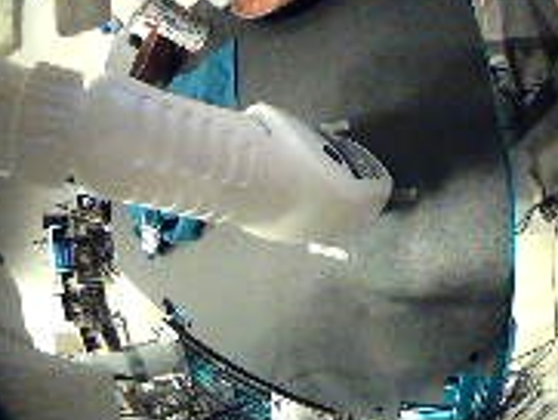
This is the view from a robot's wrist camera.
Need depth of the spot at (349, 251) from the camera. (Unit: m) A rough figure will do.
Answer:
Approximately 0.23m.
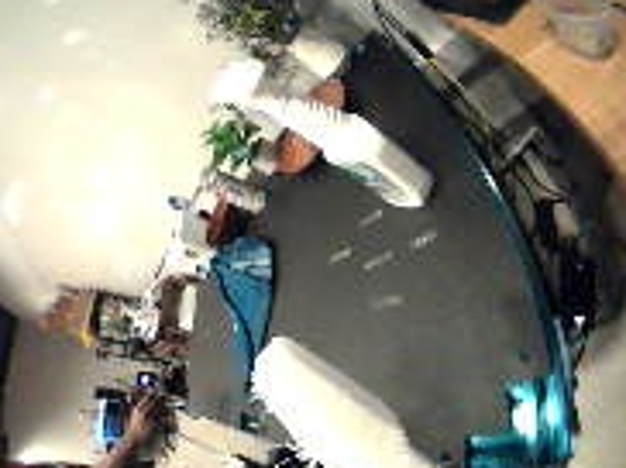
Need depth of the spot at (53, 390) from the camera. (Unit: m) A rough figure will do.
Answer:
Approximately 2.68m.
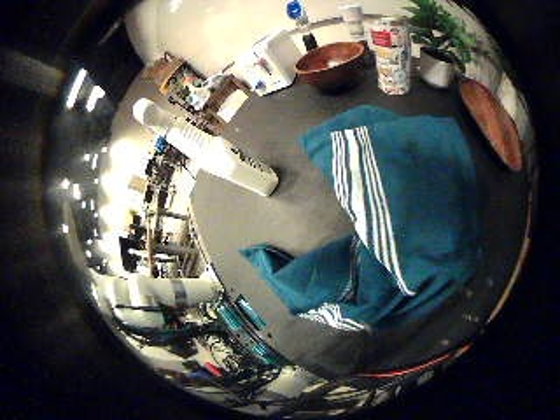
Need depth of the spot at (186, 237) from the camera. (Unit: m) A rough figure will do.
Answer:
Approximately 1.87m.
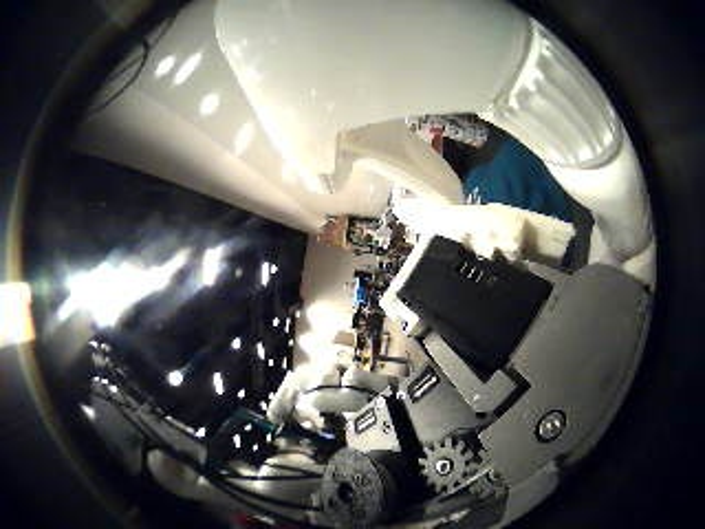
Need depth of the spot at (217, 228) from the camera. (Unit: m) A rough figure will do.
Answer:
Approximately 2.73m.
